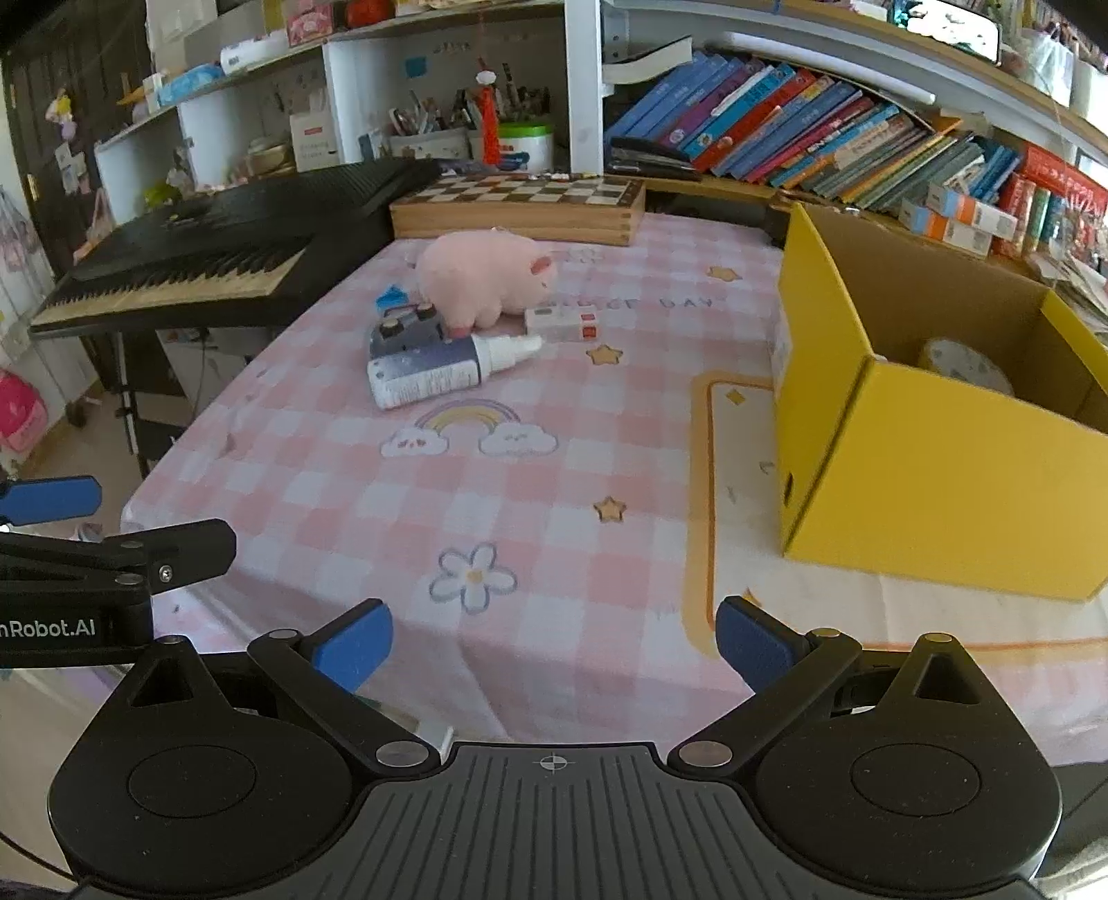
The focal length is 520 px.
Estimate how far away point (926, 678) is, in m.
0.067
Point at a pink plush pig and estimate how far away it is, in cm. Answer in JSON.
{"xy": [475, 276], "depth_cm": 35.0}
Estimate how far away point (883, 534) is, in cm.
20.4
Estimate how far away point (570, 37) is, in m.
0.451
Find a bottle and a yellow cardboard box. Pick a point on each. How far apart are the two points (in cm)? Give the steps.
Bottle: at (433, 370), depth ~ 30.9 cm
Yellow cardboard box: at (906, 470), depth ~ 17.6 cm
Difference across the image ~ 22.7 cm
Depth difference = 30.9 - 17.6 = 13.3 cm
Distance = sqrt(difference across the image**2 + depth difference**2) = sqrt(22.7**2 + 13.3**2) = 26.3 cm
